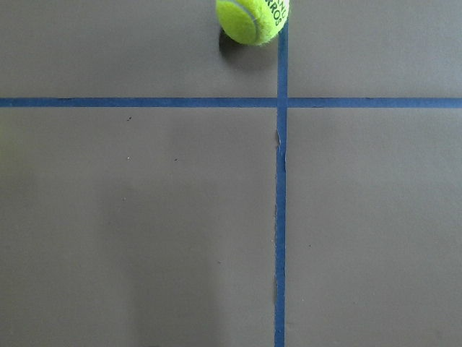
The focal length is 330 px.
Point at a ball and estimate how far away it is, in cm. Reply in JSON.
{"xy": [250, 22], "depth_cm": 29.3}
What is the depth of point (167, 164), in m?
0.349
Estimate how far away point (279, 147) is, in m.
0.345
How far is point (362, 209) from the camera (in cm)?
34.1
